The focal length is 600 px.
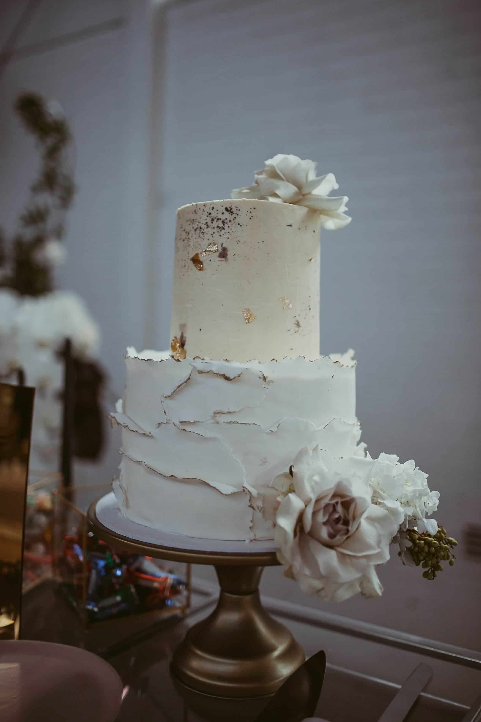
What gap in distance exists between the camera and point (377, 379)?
1.57m

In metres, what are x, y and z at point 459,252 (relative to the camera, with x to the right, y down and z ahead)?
(0.53, -0.26, 1.45)

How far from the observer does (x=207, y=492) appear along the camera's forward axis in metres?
0.79

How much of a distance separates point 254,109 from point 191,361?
1214 millimetres

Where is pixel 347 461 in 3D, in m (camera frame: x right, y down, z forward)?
(0.13, 0.12, 0.74)

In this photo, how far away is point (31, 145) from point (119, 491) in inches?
69.6

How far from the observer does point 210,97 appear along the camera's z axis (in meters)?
1.85

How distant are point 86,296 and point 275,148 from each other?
2.82ft

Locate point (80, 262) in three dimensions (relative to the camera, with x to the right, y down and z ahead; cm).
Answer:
(-57, -35, 214)

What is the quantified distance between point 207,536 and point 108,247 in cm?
147

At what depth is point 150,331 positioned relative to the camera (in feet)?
6.56

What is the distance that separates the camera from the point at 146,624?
101cm

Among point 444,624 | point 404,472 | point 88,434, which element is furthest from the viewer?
point 88,434

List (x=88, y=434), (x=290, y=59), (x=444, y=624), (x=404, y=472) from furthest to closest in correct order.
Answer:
(x=88, y=434), (x=290, y=59), (x=444, y=624), (x=404, y=472)

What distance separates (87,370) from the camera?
79.9 inches

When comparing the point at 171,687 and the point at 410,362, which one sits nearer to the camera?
the point at 171,687

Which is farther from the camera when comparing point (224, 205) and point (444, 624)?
point (444, 624)

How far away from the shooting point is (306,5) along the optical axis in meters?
1.67

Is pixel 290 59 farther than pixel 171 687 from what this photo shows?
Yes

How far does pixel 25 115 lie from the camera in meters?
2.02

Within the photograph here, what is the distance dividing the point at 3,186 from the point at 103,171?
0.52 meters

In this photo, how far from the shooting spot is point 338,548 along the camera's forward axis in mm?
673

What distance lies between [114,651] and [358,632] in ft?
1.30
